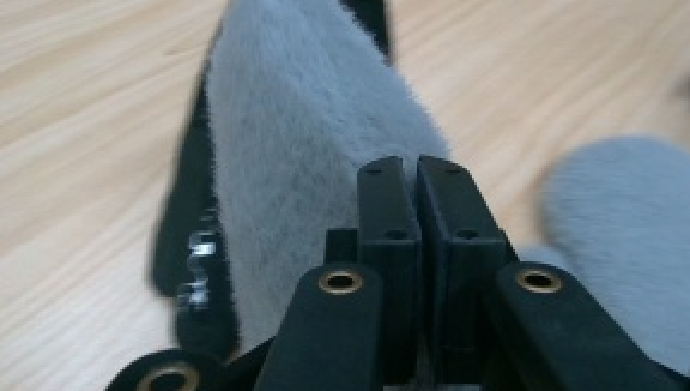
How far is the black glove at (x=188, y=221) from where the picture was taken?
0.222 m

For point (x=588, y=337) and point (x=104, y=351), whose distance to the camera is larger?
Point (x=104, y=351)

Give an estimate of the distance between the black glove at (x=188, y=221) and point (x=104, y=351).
0.059 m

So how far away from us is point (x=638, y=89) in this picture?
0.301 m

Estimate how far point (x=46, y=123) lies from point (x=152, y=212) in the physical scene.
0.077 m

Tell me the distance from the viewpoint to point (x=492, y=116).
0.282 m

